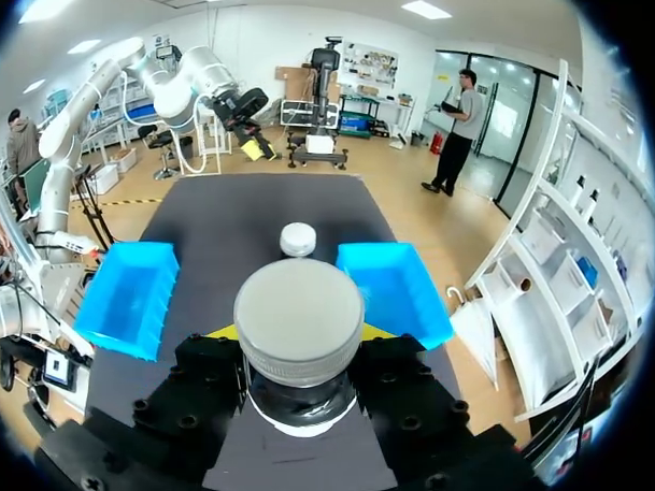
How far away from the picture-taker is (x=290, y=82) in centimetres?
304.6

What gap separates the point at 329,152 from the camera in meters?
2.49

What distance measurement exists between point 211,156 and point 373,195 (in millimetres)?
2080

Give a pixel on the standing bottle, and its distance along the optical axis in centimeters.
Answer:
[298,239], 25.3 centimeters

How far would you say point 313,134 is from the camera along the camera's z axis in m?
2.39

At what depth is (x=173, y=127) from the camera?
443mm

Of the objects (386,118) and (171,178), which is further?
(386,118)

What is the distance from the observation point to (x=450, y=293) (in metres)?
1.46

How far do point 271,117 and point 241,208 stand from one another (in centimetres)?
372.8

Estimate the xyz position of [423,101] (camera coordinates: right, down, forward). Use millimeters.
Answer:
(2119, -3051, 3853)

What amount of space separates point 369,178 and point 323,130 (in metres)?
0.79

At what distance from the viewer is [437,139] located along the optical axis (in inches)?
141.21

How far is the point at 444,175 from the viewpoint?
2.38m

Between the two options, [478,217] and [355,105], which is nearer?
[478,217]

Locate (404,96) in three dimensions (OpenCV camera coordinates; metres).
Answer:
(1.624, -2.985, 3.679)

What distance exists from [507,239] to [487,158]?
2.70 meters

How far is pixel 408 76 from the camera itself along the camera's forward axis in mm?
3447
